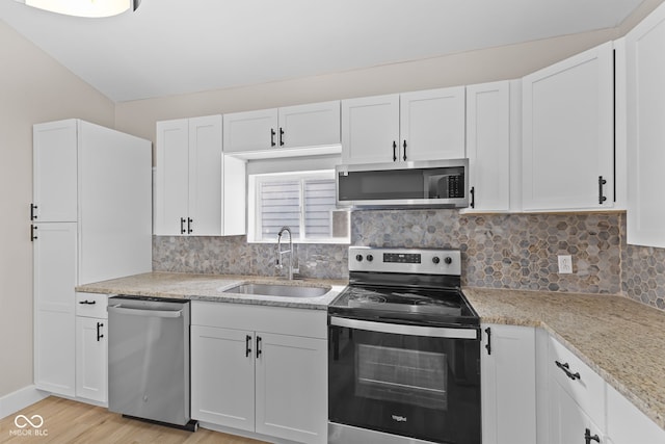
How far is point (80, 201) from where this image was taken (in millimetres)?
2482

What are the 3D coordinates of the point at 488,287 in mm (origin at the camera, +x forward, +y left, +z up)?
(2314, -1066, -446)

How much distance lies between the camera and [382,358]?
1789 millimetres

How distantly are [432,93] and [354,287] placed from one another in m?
1.38

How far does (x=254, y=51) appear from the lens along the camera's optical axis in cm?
254

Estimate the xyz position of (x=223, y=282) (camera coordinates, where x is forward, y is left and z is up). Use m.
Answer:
(2.61, 0.84, -0.46)

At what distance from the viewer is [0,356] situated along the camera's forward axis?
2402 mm

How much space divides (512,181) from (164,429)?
272cm

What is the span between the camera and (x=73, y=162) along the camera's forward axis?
249 cm

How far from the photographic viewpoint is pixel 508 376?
64.1 inches

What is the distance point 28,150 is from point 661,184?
3840mm

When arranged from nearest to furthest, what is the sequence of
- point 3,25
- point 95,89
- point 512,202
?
1. point 512,202
2. point 3,25
3. point 95,89

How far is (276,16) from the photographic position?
2.21 metres

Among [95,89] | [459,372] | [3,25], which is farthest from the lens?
[95,89]

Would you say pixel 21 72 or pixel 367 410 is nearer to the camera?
pixel 367 410

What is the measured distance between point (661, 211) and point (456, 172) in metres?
0.91

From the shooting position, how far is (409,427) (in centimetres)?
173

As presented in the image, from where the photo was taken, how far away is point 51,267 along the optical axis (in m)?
2.54

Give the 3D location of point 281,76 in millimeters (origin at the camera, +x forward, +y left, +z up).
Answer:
(2773, 420, 1189)

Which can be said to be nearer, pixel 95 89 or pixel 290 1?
pixel 290 1

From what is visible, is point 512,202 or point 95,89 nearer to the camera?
point 512,202

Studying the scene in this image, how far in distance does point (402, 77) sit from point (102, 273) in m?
2.75

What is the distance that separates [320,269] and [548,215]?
1.63m
